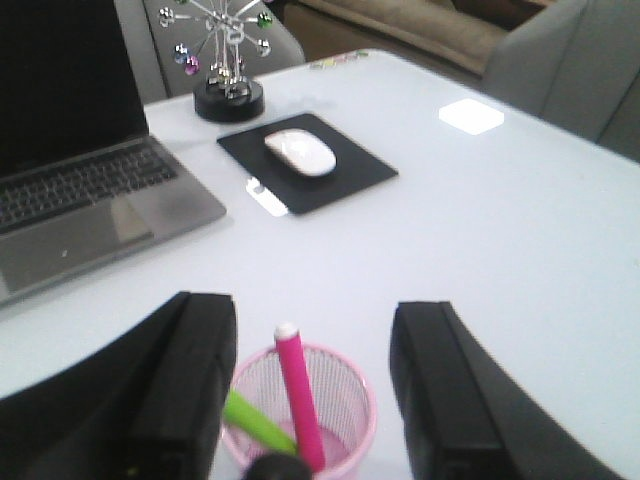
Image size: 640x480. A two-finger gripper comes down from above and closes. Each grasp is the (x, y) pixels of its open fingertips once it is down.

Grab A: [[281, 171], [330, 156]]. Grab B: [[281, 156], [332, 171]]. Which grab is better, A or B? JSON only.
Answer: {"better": "A", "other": "too_narrow"}

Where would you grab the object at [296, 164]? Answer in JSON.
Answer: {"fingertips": [[276, 171], [339, 163]]}

